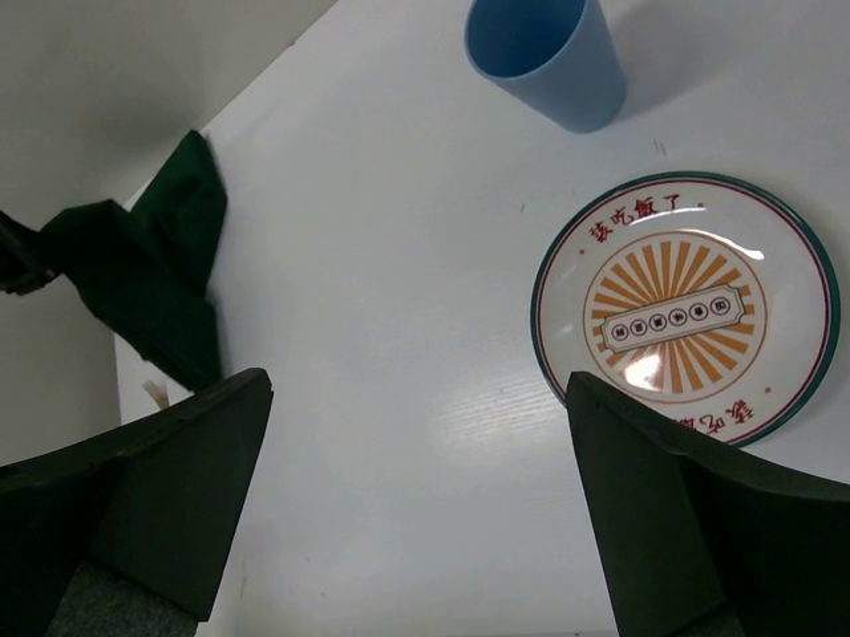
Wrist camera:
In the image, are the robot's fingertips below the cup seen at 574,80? yes
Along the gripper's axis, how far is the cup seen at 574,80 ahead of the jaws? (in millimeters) 257mm
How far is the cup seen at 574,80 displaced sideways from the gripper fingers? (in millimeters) 95mm right
